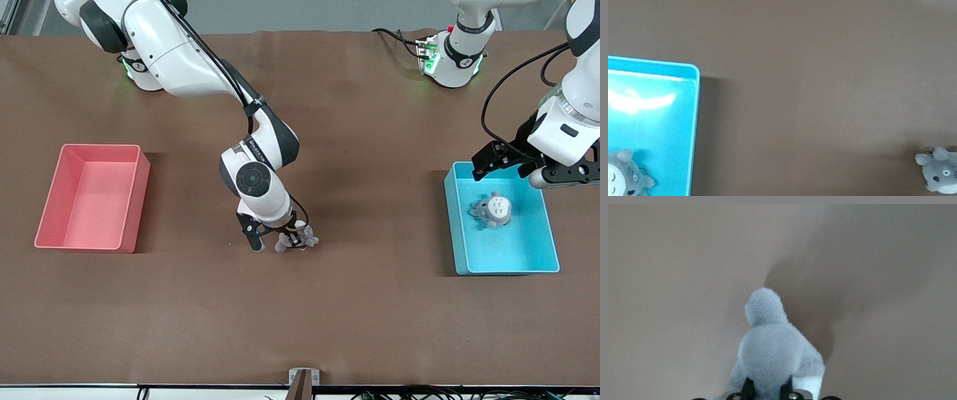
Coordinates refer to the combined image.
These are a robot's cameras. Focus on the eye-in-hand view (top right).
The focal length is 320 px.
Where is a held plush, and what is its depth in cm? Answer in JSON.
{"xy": [940, 170], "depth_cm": 52.9}
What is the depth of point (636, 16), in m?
0.533
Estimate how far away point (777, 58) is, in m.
0.558
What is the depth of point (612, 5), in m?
0.528
